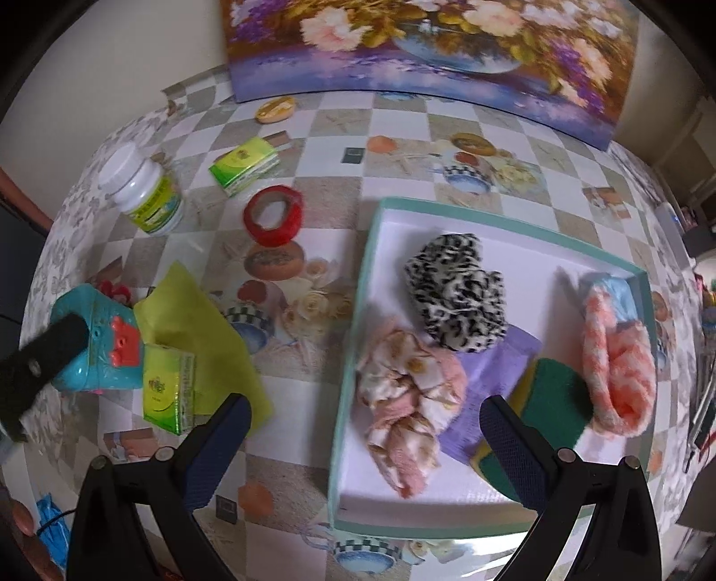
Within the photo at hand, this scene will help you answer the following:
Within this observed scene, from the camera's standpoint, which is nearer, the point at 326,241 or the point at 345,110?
the point at 326,241

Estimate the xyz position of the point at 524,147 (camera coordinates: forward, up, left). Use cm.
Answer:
(24.3, 20.2, -19.5)

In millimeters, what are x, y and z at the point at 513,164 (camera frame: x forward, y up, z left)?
(234, 164, -165)

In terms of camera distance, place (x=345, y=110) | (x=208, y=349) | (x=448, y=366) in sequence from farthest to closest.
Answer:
(x=345, y=110) → (x=208, y=349) → (x=448, y=366)

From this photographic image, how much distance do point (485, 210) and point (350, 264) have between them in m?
0.134

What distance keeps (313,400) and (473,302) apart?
12.3 centimetres

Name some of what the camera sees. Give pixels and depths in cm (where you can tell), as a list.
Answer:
- yellow-green cloth [197, 322]: 19.4 cm
- coral fuzzy sock [618, 358]
- lilac cloth [488, 380]: 16.4 cm
- leopard-print scrunchie [457, 291]: 14.7 cm
- teal-rimmed tray [358, 313]: 16.7 cm
- green sponge [555, 402]: 14.3 cm

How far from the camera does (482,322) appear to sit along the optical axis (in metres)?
0.147

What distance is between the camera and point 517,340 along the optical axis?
166 millimetres

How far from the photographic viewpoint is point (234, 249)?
216 millimetres

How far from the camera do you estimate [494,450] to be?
8.7 centimetres

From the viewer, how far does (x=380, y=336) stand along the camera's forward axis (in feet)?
0.542

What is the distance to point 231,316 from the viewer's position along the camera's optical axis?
0.200 metres

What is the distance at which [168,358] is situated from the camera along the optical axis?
162mm

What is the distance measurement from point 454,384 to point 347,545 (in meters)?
0.146

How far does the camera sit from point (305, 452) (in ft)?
0.565

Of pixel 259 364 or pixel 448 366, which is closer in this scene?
pixel 448 366

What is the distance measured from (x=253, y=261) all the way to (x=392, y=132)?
0.198 meters
